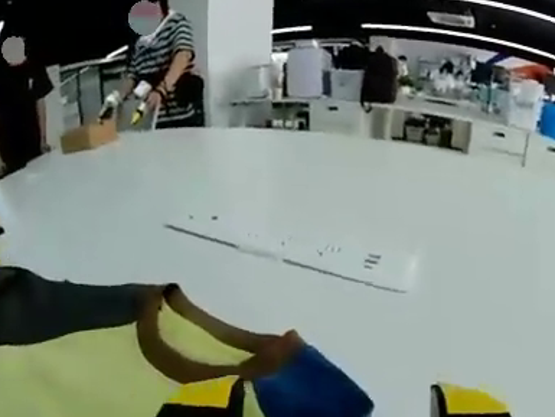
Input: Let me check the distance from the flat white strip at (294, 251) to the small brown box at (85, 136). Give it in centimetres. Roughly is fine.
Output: 118 cm
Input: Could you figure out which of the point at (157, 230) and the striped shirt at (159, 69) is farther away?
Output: the striped shirt at (159, 69)
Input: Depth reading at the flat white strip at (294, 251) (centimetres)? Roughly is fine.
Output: 31 cm
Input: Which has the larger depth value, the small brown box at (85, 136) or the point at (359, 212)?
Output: the small brown box at (85, 136)
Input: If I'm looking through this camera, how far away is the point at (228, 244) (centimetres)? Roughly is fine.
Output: 33 cm
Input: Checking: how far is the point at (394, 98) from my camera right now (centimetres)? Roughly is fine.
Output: 203 cm
